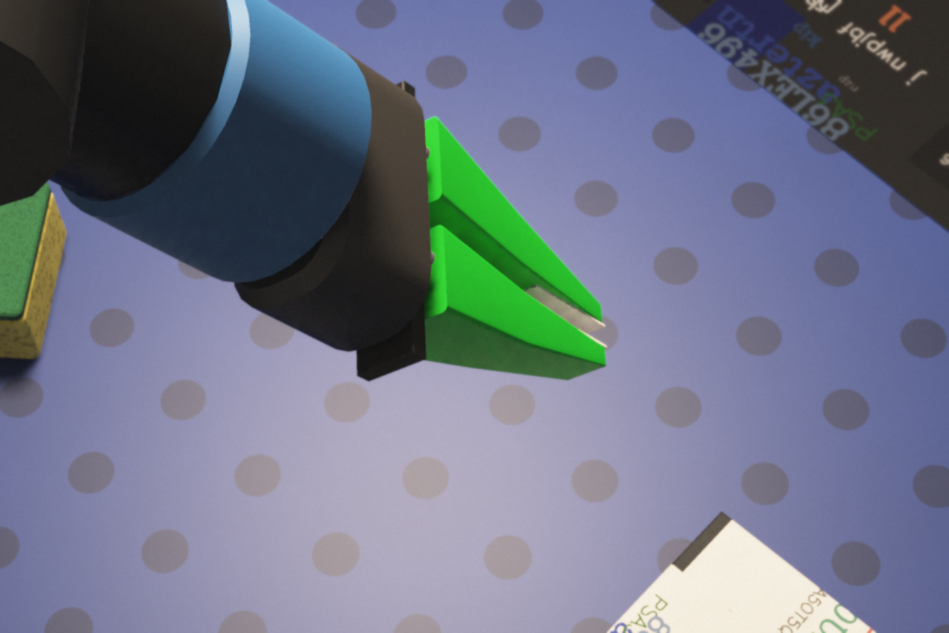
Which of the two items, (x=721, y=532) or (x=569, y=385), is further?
(x=569, y=385)

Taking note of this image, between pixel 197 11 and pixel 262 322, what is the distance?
1.497ft

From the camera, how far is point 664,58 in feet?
3.293

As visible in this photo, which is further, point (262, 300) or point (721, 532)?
point (721, 532)

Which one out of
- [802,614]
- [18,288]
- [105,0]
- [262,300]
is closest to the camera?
[105,0]

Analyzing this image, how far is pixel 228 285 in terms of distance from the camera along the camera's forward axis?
0.945 m

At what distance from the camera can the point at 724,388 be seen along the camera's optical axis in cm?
91.0

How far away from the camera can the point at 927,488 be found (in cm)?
88.2

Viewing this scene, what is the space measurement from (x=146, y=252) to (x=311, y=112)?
1.522 ft

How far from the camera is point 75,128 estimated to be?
1.549 feet

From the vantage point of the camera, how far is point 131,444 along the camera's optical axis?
2.970 ft

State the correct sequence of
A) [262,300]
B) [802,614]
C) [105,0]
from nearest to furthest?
[105,0]
[262,300]
[802,614]

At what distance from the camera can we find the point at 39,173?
0.456m

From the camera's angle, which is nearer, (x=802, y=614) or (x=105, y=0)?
(x=105, y=0)

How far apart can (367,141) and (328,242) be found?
0.091 feet

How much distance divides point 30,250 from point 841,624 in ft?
1.273

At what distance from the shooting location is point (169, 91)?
1.571 ft

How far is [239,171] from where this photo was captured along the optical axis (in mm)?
496

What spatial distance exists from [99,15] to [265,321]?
1.574 feet

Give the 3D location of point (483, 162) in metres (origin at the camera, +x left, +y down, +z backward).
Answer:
(-0.004, -0.073, -0.976)

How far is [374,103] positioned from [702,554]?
1.103 feet

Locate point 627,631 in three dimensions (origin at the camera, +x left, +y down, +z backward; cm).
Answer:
(-6.1, 12.5, -81.4)

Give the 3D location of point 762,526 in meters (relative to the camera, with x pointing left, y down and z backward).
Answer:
(-0.123, 0.090, -0.875)
